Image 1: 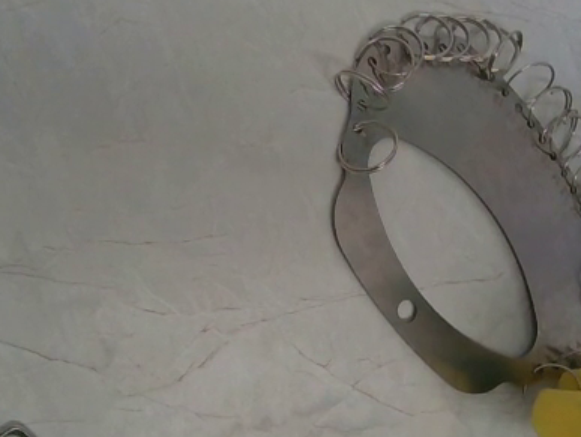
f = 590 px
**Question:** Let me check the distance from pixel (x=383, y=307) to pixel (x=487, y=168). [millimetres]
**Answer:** 82

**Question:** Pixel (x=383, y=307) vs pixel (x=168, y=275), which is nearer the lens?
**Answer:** pixel (x=168, y=275)

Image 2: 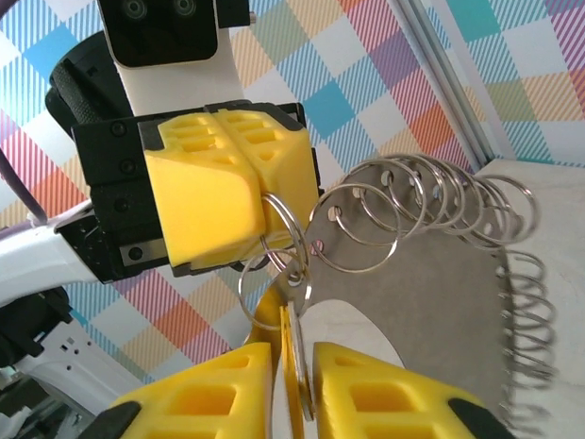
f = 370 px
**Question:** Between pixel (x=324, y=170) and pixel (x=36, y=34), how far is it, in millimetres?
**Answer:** 571

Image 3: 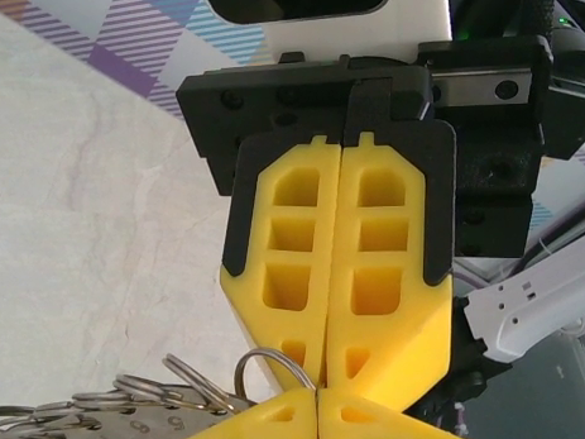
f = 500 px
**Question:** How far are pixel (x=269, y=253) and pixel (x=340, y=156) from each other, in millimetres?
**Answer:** 29

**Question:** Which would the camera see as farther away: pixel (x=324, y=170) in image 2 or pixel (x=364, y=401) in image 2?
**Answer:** pixel (x=324, y=170) in image 2

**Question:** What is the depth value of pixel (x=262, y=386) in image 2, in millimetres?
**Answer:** 70

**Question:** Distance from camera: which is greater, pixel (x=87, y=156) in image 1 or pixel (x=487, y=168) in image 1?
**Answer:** pixel (x=487, y=168) in image 1

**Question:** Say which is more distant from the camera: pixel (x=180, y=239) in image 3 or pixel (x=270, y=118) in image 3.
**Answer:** pixel (x=180, y=239) in image 3

